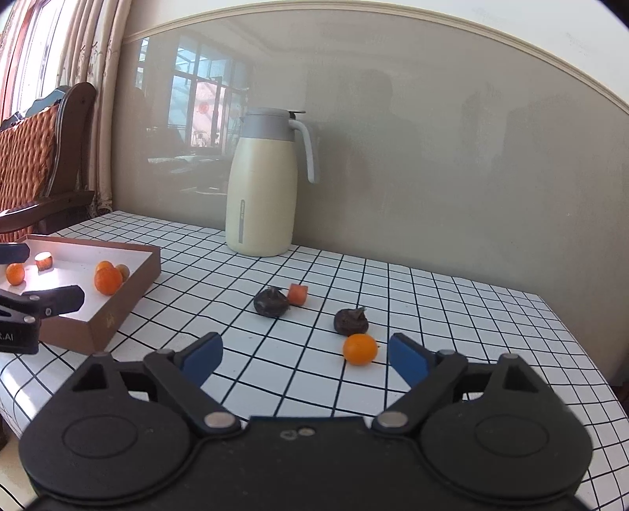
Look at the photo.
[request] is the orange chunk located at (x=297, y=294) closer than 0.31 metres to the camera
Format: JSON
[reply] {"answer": false}
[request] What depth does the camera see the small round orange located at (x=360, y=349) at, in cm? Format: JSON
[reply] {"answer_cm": 29.3}
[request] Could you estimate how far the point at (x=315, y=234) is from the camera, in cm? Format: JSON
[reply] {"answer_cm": 64.0}
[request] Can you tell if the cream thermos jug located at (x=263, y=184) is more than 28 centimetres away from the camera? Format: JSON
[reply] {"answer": true}
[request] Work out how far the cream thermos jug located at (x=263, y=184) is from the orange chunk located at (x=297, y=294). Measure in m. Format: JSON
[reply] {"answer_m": 0.214}
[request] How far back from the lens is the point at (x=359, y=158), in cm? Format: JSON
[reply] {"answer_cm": 56.4}
